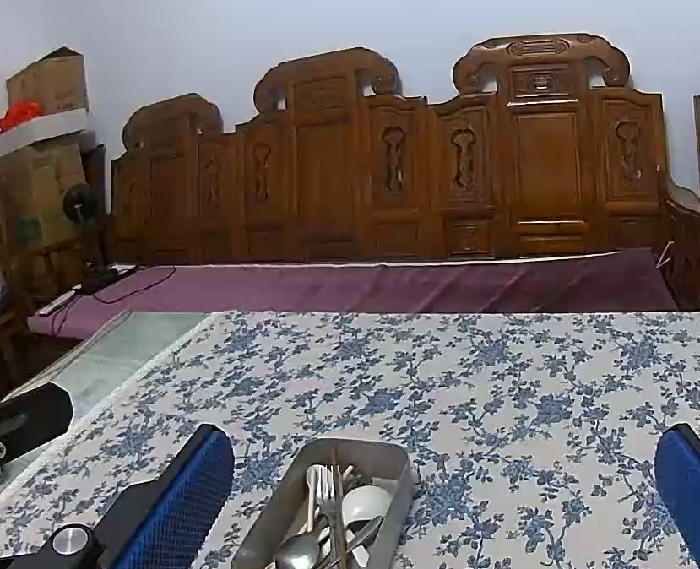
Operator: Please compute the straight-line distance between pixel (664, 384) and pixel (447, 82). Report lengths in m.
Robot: ~1.19m
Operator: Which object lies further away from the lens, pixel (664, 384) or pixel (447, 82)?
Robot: pixel (447, 82)
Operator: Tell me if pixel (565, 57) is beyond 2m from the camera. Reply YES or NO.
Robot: NO.
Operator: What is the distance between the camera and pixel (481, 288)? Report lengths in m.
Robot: About 1.28m.
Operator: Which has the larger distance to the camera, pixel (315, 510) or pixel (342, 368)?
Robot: Pixel (342, 368), it's more distant.
